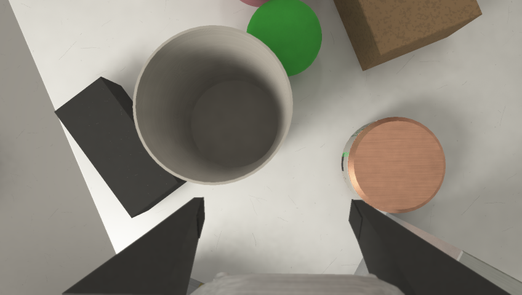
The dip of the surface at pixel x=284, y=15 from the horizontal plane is 10 deg.
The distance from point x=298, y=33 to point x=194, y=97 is 4.4 inches.
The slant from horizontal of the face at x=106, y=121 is 0 deg.
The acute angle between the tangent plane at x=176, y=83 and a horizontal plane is 88 deg.
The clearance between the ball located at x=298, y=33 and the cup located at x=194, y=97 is 0.3 inches.
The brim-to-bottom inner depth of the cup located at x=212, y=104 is 4.8 inches.
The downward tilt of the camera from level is 88 deg.
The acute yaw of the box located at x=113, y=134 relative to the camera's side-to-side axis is 53 deg.
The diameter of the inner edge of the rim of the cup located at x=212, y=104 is 3.7 inches.
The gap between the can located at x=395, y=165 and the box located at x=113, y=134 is 5.8 inches.
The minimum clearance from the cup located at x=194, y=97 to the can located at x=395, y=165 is 2.5 inches.
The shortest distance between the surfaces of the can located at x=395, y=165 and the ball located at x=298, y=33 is 2.9 inches.
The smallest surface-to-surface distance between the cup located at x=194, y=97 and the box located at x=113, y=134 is 0.9 inches.
